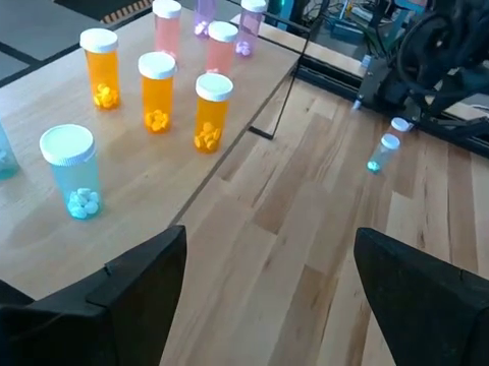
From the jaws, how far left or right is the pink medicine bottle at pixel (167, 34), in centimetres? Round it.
9cm left
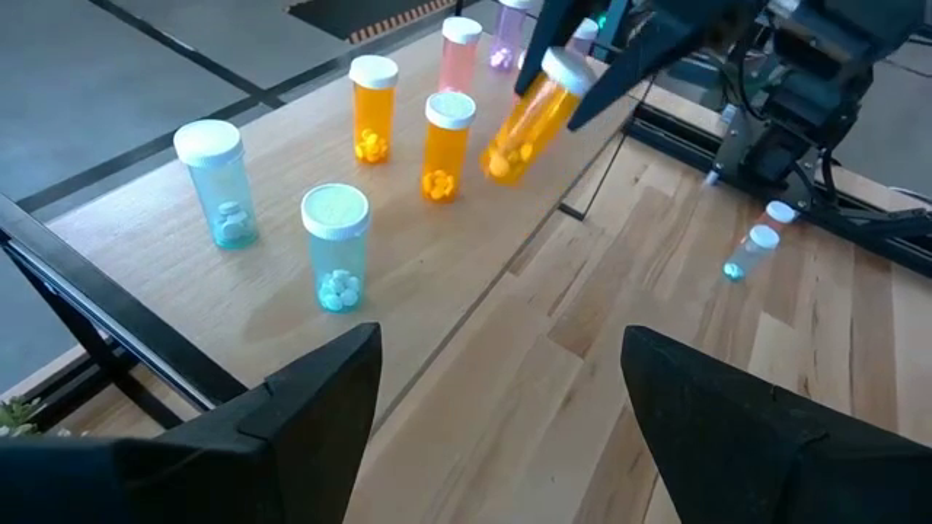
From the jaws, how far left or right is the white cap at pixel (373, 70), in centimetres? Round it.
6cm left
